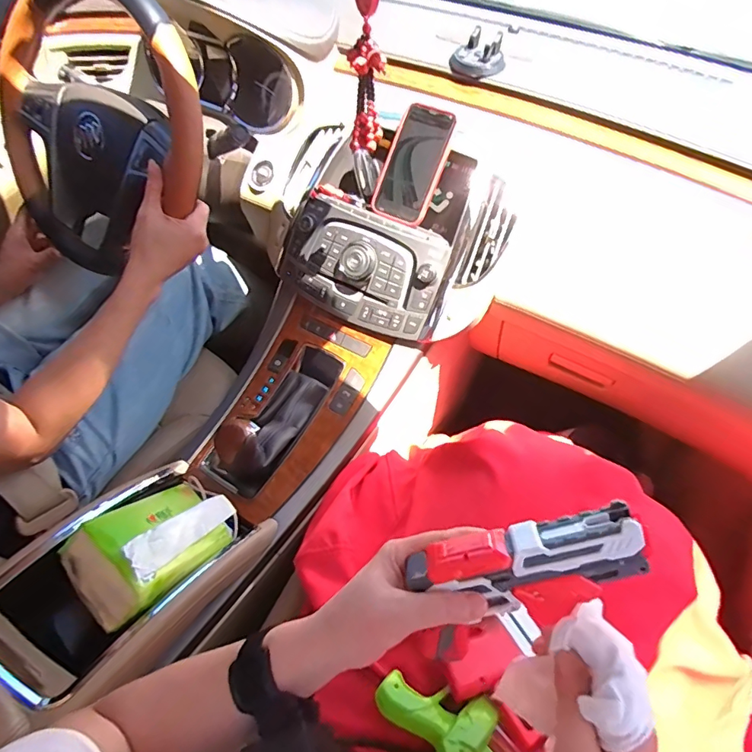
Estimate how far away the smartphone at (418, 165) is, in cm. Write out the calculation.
Edges: (435, 108), (393, 219)
True size across the line of sight ≈ 16.3 cm
Size in the image = √((435 - 393)² + (219 - 108)²) = 119 px
Focal length ≈ 480 px
Distance from the camera = focal length × true size / size in the image = 480 × 16.3 / 119 = 65.7 cm
